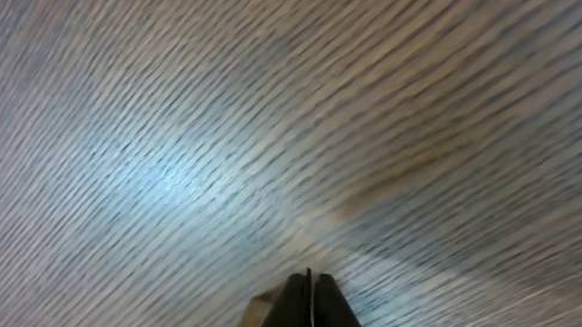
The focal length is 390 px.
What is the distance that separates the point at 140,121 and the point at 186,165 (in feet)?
0.06

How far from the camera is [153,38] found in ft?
0.35

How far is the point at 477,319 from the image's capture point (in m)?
0.11

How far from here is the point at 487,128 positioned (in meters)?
0.09

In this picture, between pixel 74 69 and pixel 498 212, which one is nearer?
pixel 498 212

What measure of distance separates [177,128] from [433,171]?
0.240ft

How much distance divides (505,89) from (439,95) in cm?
1.5

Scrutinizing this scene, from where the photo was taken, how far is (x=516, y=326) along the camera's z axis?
4.19 inches

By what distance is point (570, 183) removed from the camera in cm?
9.0

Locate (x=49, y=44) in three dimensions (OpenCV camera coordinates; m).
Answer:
(-0.072, -0.036, 0.117)

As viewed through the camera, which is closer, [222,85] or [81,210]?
[222,85]

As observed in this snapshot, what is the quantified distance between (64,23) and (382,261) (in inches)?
4.53

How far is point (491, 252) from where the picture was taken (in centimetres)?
10.1

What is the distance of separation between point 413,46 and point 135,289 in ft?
0.41

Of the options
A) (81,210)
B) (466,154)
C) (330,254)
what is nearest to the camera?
(466,154)

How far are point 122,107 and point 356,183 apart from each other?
73 mm

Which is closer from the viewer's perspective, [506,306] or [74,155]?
[506,306]

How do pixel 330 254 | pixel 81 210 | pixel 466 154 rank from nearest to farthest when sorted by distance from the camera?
1. pixel 466 154
2. pixel 330 254
3. pixel 81 210

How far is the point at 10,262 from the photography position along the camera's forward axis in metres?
0.16

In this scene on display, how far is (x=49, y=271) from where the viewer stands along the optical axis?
0.15m

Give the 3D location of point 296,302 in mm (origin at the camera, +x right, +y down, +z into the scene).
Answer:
(1, 27, 77)

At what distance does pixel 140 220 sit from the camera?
13.0 cm

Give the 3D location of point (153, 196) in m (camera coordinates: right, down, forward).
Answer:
(-0.044, 0.010, 0.125)
